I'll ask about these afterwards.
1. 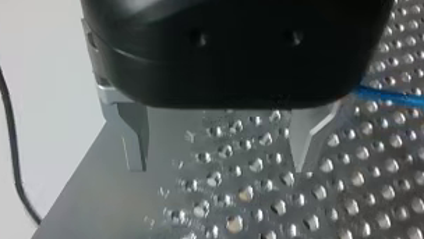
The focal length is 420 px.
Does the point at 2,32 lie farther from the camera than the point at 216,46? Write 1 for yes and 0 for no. 1
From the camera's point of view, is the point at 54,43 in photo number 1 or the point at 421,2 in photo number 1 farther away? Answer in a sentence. Comparing the point at 54,43 in photo number 1 and the point at 421,2 in photo number 1, the more distant object is the point at 421,2 in photo number 1.
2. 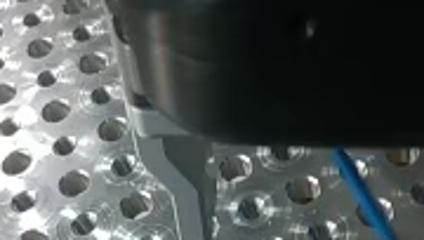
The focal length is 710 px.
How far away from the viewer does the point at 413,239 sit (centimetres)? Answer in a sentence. In camera coordinates, the point at 413,239 has a depth of 17.0 cm.
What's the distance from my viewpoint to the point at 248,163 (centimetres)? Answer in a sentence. The point at 248,163 has a depth from the camera of 19.4 cm.
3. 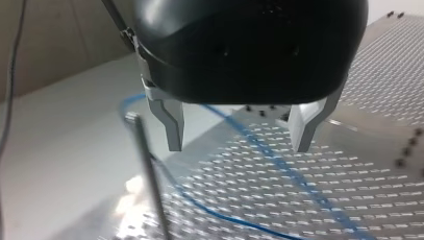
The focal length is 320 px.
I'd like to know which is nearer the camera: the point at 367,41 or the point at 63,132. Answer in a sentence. Of the point at 367,41 and the point at 63,132, the lower depth value goes to the point at 367,41.
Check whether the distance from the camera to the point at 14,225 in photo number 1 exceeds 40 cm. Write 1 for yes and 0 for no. 0
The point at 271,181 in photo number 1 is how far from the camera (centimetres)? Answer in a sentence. The distance between the lens and the point at 271,181 in photo number 1 is 25.3 cm.
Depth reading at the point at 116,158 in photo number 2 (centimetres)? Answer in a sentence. In camera coordinates, the point at 116,158 in photo number 2 has a depth of 20.5 cm.
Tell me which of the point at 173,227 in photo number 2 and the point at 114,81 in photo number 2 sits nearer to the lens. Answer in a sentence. When the point at 173,227 in photo number 2 and the point at 114,81 in photo number 2 are compared by distance to the camera, the closer is the point at 173,227 in photo number 2.
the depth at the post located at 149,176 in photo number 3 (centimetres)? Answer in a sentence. Along the camera's viewing axis, the post located at 149,176 in photo number 3 is 27.2 cm out.
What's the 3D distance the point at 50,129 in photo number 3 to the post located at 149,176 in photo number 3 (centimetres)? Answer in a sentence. The point at 50,129 in photo number 3 and the post located at 149,176 in photo number 3 are 174.2 cm apart.
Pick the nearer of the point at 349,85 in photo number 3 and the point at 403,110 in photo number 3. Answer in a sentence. From the camera's viewpoint, the closer of the point at 349,85 in photo number 3 and the point at 403,110 in photo number 3 is the point at 403,110 in photo number 3.
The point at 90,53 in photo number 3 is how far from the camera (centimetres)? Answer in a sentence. From where the picture was taken, the point at 90,53 in photo number 3 is about 251.4 cm away.
